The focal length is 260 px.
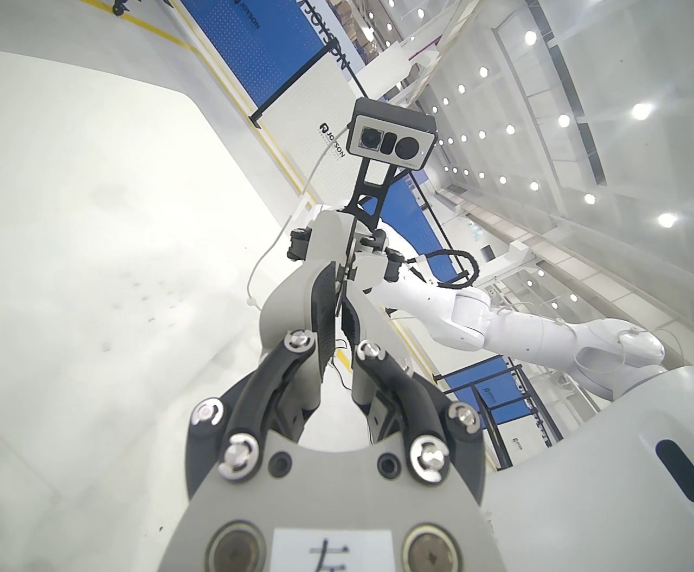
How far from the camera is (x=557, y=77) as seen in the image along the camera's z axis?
12.321 feet

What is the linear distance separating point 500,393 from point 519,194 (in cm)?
486.3

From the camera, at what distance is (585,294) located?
14.309 feet

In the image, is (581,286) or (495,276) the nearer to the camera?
(581,286)

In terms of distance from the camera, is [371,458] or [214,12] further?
[214,12]

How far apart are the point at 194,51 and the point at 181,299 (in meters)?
3.270

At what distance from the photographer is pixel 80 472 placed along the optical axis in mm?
173

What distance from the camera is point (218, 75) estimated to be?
8.310 feet

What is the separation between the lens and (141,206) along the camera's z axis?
12.59 inches

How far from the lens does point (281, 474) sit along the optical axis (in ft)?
0.201

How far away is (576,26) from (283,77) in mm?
4280

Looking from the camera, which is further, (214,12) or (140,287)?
(214,12)

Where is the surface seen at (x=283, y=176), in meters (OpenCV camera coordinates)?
(-0.610, -1.244, 2.919)

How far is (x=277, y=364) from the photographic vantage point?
0.270 feet

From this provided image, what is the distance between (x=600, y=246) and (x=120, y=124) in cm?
638.6

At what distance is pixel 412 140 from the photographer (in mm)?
196

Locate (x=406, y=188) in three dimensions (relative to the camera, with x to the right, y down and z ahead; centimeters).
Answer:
(75.4, -107.5, 283.2)
